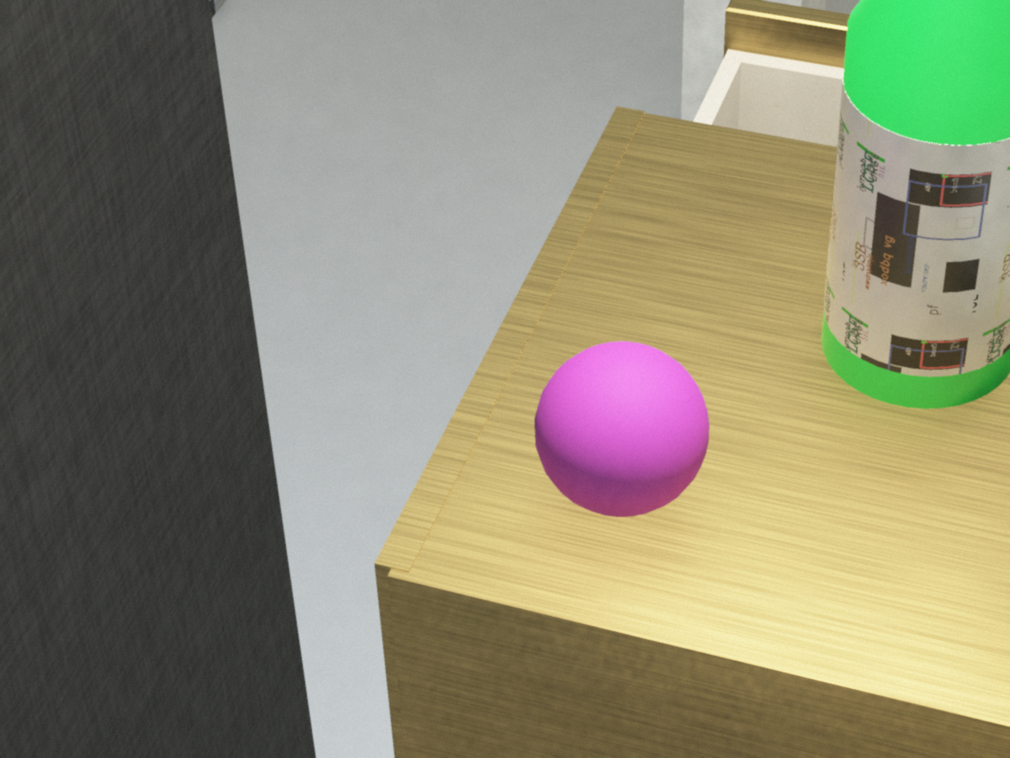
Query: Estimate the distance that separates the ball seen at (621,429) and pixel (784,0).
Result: 220 cm.
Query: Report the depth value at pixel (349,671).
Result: 232 cm.
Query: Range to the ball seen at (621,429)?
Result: 70 cm.
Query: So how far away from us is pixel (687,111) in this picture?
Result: 299 cm.
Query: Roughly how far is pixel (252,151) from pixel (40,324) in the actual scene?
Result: 169 cm.
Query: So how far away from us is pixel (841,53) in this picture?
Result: 98 cm.
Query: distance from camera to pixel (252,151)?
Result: 300 cm.
